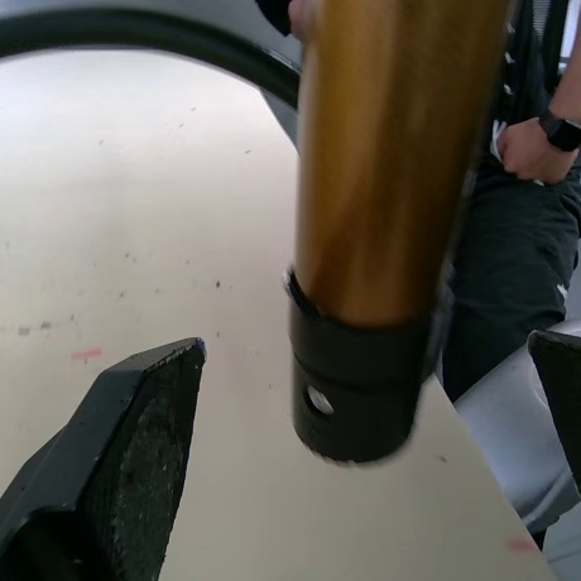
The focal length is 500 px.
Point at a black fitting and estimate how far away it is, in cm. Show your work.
Position in the image: (359, 378)
Opposite edges: (293, 364), (420, 382)
Size in the image = √((420 − 293)² + (382 − 364)²) = 128 px
Actual size ≈ 2.4 cm
Depth = focal length × actual size / size in the image = 500 × 2.4 / 128 = 9.4 cm
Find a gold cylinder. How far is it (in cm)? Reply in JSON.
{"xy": [401, 76], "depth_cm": 6.1}
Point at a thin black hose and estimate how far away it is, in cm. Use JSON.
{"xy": [192, 41], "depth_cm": 8.8}
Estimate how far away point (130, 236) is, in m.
0.251
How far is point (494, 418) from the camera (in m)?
0.332
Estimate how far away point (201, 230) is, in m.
0.261
